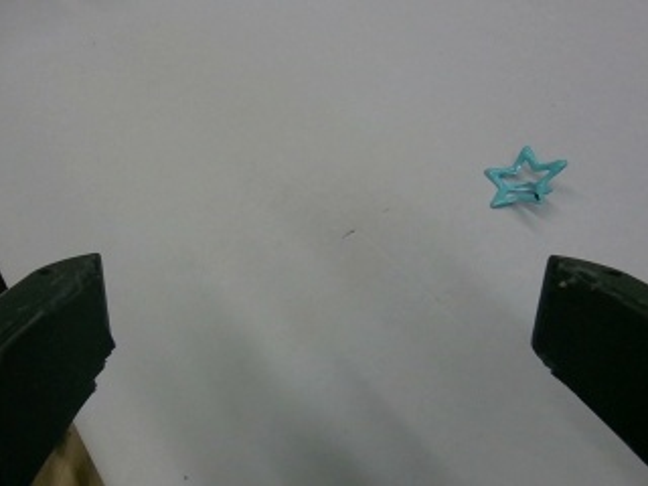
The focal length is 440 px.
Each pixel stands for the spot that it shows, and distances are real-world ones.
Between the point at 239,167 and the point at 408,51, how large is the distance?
11.3cm

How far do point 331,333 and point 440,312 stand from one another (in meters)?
0.039

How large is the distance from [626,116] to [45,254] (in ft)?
0.856

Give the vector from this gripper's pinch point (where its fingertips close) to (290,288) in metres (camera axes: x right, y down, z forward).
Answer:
(-0.011, 0.011, 0.053)

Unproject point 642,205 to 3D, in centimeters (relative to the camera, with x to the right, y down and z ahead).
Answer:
(12.2, -1.4, 18.1)

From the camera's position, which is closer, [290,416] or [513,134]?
[290,416]

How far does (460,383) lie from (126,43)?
0.259m

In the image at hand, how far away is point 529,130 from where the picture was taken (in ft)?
0.667

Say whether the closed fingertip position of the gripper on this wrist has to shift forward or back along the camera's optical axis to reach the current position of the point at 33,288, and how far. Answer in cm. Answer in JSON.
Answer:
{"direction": "back", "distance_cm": 4.4}

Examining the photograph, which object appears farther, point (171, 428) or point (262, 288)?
point (262, 288)

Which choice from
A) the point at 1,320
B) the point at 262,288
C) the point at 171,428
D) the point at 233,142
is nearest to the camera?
the point at 1,320

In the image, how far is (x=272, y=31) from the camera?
0.837 feet

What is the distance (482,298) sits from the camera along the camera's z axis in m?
0.162

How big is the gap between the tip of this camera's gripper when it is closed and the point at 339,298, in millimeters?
53

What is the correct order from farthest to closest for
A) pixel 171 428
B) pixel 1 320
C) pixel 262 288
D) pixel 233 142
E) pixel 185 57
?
pixel 185 57 > pixel 233 142 > pixel 262 288 > pixel 171 428 > pixel 1 320

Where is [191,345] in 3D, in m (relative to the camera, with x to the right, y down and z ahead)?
(-0.048, 0.037, 0.155)

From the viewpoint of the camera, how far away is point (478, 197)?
7.29 inches

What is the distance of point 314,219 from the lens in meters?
0.182

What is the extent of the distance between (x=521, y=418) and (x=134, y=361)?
0.129 metres

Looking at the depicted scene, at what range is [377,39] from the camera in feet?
0.802

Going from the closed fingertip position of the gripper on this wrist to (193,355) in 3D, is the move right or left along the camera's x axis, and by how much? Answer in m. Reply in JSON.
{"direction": "left", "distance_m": 0.045}

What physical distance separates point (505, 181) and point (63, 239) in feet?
0.617

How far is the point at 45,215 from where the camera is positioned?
0.189m

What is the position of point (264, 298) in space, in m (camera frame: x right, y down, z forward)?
(-0.023, 0.021, 0.164)

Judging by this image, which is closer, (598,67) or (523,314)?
(523,314)

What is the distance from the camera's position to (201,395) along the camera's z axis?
146mm

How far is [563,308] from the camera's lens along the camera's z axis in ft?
0.290
